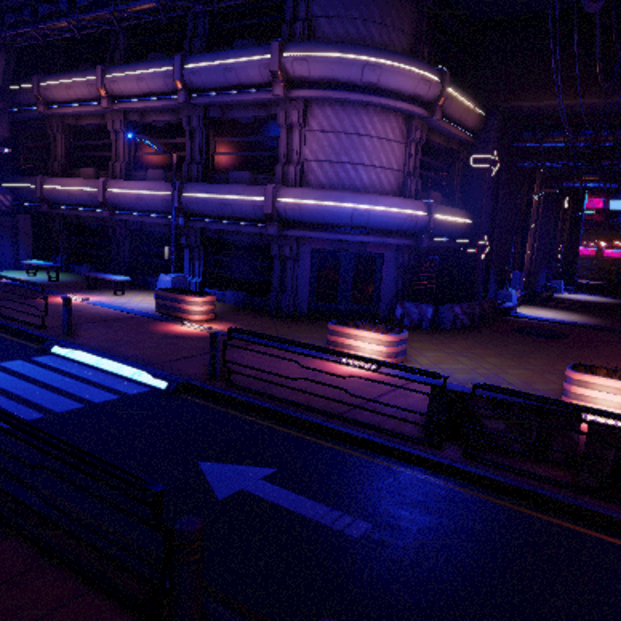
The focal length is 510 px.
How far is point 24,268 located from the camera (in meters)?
28.4

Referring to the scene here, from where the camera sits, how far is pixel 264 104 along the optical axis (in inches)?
773

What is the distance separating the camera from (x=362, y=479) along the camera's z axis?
24.5 feet

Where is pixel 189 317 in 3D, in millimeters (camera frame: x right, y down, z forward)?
(-3807, 263, 17482)

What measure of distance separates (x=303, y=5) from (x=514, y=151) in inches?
494

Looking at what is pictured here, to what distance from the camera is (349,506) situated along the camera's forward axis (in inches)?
265

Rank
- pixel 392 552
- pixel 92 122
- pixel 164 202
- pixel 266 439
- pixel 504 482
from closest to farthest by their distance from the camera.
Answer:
1. pixel 392 552
2. pixel 504 482
3. pixel 266 439
4. pixel 164 202
5. pixel 92 122

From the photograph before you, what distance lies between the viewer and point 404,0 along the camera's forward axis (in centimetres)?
1781

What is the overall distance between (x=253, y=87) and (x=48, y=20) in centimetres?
890

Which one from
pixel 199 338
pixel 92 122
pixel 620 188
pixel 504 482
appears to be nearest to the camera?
pixel 504 482

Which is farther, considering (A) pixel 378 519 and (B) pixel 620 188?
(B) pixel 620 188

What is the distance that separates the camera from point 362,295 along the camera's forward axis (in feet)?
65.0

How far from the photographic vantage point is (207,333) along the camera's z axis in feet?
52.1

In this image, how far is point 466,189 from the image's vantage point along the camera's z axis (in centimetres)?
2308

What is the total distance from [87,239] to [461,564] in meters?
26.2

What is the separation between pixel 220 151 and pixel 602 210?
45171mm

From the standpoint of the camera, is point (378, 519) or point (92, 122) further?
point (92, 122)

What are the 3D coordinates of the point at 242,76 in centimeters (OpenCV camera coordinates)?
(-223, -825, 1881)

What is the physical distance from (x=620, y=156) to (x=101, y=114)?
24.6 meters

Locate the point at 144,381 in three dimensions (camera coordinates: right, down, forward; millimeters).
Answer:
(-3425, 1539, 11454)

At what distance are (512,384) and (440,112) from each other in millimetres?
11404

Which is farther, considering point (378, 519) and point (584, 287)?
point (584, 287)

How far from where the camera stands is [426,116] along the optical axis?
60.9 ft
